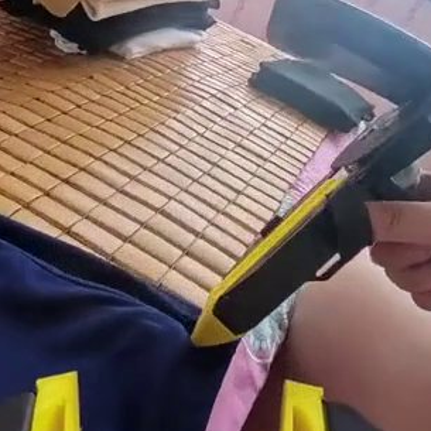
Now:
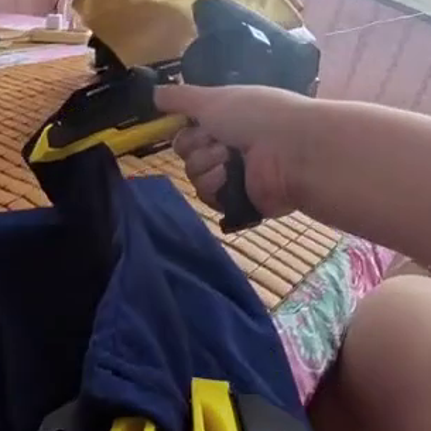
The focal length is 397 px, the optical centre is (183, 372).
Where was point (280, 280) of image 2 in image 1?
[221, 254]
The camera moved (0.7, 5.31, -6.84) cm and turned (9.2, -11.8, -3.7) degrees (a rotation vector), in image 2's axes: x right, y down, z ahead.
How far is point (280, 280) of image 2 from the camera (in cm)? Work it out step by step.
In image 1: (221, 254)
Lens distortion: small
Corrected for the turn = (221, 254) rotated by (-9.2, 11.8, 3.7) degrees = (309, 323)
Parallax in y = 323 − 280 = 43 px
Pixels from centre = 323 − 372 = -49 px
Depth = (focal length × move down − pixels from centre × move ahead) / parallax = (397 × 5.31 − (-49) × (-6.84)) / 43 = (2108.07 − 335.16) / 43 = 1772.91 / 43 = 41.2 cm
